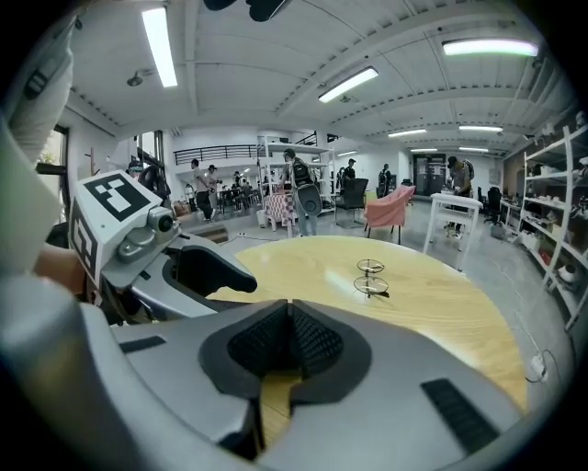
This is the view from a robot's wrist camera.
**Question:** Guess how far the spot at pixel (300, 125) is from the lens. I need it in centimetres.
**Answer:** Around 337.7 centimetres

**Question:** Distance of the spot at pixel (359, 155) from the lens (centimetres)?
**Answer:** Around 487.3 centimetres

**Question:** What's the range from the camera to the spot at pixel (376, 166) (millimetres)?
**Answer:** Around 4784 millimetres

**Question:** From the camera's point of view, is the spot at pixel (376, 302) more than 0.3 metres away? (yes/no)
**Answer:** No

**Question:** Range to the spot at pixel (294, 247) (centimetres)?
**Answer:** Around 39.3 centimetres

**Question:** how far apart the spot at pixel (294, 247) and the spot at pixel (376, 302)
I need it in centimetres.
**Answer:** Around 25.3 centimetres

